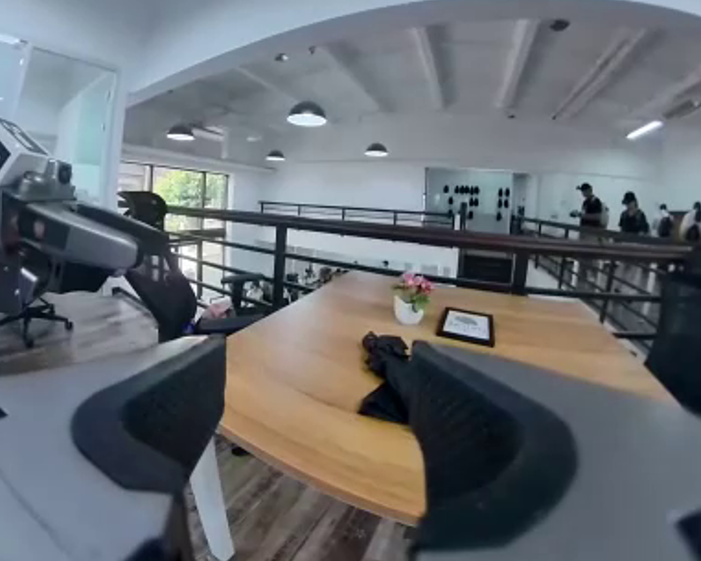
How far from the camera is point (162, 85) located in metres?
1.799

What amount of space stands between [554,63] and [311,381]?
5.238 meters

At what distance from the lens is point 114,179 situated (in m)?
2.076

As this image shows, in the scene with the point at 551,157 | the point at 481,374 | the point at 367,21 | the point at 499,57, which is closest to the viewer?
the point at 481,374

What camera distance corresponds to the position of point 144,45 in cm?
174.4

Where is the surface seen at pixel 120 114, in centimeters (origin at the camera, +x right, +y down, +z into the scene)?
(-231.6, -154.6, 190.0)

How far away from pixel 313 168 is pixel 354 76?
2986 mm

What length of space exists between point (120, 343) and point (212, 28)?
2536 millimetres

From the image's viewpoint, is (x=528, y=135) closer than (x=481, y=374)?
No

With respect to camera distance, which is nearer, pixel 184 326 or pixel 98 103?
pixel 184 326

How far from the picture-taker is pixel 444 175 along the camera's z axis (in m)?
6.270

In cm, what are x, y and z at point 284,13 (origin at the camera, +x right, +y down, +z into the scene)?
(-38.2, -163.4, 119.1)

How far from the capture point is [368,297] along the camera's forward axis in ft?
3.328

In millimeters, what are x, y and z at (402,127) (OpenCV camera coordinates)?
(1266, -3434, 5739)

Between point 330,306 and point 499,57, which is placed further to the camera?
point 499,57

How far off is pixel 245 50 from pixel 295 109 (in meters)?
1.618

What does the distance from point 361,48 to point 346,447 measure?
4.729 meters

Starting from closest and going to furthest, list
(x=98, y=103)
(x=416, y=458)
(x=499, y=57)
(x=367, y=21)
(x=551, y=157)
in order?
(x=416, y=458), (x=367, y=21), (x=98, y=103), (x=499, y=57), (x=551, y=157)

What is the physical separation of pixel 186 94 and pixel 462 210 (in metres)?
6.637

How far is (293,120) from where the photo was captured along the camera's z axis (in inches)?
119.97

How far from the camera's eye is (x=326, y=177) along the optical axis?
21.990 feet

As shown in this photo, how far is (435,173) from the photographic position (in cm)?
632.2

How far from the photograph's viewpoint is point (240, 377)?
1.651 ft
